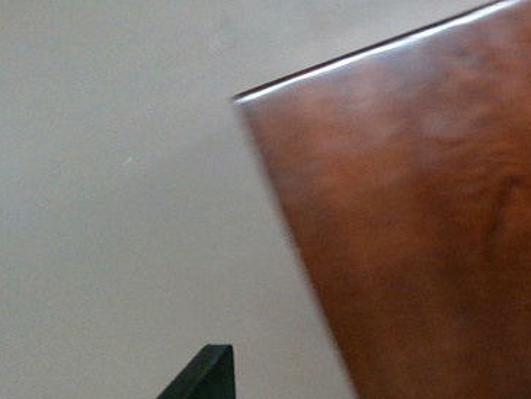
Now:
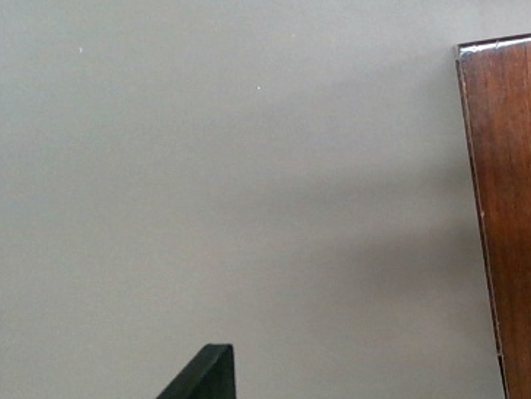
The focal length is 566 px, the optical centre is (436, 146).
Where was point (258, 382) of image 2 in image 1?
out of view
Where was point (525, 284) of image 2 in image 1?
[353, 310]
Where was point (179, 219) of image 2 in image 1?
[78, 300]
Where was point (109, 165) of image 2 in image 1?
[0, 261]
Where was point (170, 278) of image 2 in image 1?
[82, 359]
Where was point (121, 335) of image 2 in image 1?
out of view
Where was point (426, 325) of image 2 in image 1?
hidden
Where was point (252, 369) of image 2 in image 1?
out of view
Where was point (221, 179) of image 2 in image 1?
[110, 254]
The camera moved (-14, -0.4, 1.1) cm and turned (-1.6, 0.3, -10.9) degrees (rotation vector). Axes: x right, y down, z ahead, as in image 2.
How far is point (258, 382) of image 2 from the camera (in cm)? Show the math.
Match in image 1: out of view, so can't triangulate
Depth ≈ 62.6 cm
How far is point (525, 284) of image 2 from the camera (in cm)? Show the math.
Match in image 1: (353, 310)
Lens distortion: small
With the camera's turn undone = (353, 310) rotated by (1.6, -0.3, 10.9) degrees = (323, 274)
Parallax in x = 323 - 525 = -202 px
Pixels from centre = 323 - 436 = -113 px
Depth = (focal length · move right - pixels from centre · move ahead) / parallax = (566 · (-14) - (-113) · 1.1) / (-202) = (-7924 - (-124.3)) / (-202) = -7799.7 / (-202) = 38.6 cm
